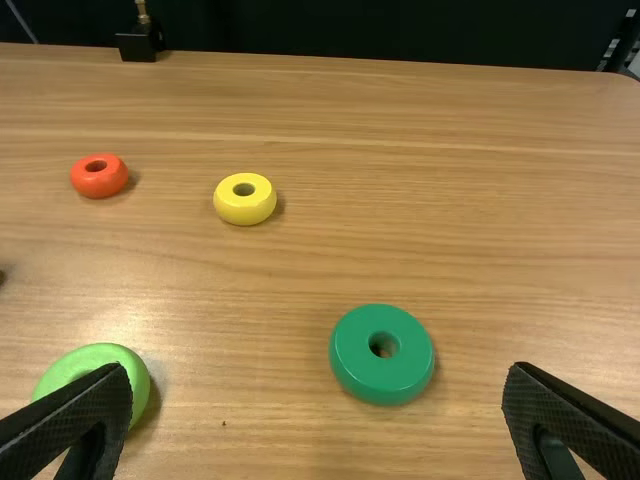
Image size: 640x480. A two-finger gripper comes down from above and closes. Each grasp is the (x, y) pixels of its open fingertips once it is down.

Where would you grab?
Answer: [[61, 194], [141, 170]]

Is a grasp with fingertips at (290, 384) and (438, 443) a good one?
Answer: No

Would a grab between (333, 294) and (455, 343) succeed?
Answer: No

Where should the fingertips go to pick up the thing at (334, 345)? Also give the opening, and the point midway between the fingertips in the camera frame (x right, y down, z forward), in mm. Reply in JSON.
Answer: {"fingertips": [[313, 336], [448, 386]], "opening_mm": 79, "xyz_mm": [37, 67, 220]}

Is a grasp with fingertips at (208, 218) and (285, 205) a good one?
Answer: Yes

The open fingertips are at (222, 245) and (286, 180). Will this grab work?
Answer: Yes

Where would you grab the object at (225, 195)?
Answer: [[202, 209], [289, 201]]

